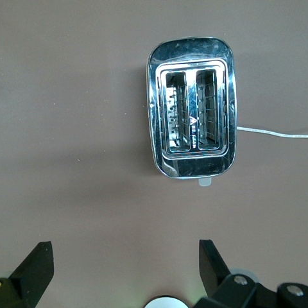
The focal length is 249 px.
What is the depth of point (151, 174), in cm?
65.0
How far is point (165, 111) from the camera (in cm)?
44.7
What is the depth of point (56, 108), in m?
0.631
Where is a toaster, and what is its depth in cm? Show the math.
Location: (192, 106)
Opposite edges: (188, 38), (195, 177)
Size in pixels = sqrt((195 - 188)^2 + (177 - 38)^2) = 139 px
True size: about 24.5 cm
Depth = focal length * true size / size in pixels = 249 * 24.5 / 139 = 43.9 cm
